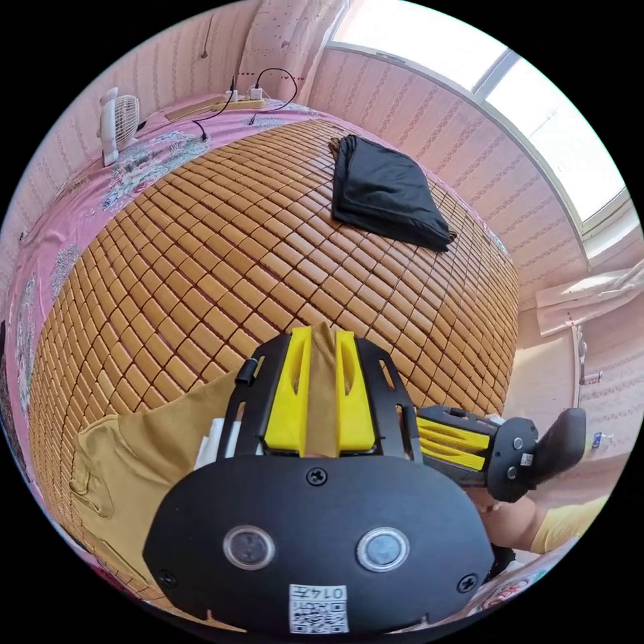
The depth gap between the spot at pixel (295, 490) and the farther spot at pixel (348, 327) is 8.1 inches.
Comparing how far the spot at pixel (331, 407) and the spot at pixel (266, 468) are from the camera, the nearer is the spot at pixel (266, 468).
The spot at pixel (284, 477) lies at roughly 1.8 inches from the camera.
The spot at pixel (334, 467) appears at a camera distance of 1.9 inches.
